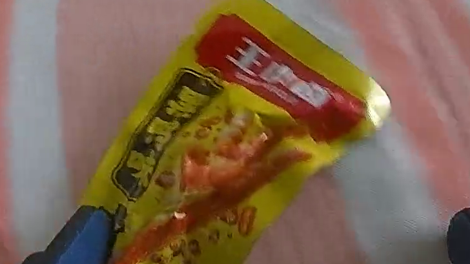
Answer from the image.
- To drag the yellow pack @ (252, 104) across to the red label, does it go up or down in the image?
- Up
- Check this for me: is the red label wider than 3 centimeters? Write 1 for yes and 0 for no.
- 0
